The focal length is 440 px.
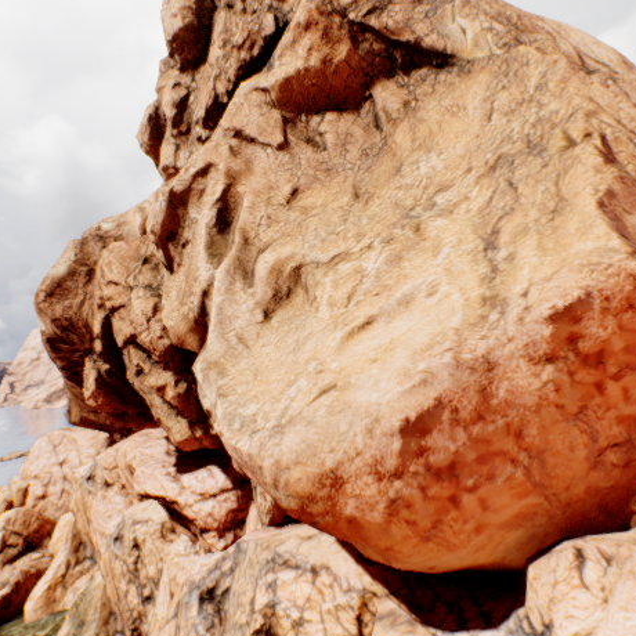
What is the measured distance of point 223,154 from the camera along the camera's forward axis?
13052mm

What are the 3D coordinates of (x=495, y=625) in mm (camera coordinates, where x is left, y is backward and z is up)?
(-3181, -8624, -5574)

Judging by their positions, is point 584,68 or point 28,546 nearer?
point 584,68

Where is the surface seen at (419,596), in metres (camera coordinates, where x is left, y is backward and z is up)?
(-1.99, -9.38, -5.59)

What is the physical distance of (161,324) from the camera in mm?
14051

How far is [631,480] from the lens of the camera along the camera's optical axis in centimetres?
912

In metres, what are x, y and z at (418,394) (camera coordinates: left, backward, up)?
(-1.61, -7.50, -1.24)

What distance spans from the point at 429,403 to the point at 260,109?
11.0 meters

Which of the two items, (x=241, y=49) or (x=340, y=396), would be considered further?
(x=241, y=49)

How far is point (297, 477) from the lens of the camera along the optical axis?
23.2ft

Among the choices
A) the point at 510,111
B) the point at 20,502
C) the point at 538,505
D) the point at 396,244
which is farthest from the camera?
the point at 20,502

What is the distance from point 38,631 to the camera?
2712cm

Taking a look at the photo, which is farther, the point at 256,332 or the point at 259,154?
the point at 259,154

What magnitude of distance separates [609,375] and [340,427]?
484 cm

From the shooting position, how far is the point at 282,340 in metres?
9.43

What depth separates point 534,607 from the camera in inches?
322

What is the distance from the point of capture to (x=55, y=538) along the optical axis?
33.5 meters

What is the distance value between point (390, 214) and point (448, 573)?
26.6ft

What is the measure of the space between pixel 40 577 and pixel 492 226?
124 ft

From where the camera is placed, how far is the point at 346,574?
31.6ft

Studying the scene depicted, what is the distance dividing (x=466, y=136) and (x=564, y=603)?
1065cm

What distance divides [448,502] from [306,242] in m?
6.30

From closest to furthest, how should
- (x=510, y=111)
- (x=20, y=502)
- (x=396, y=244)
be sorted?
(x=396, y=244) → (x=510, y=111) → (x=20, y=502)
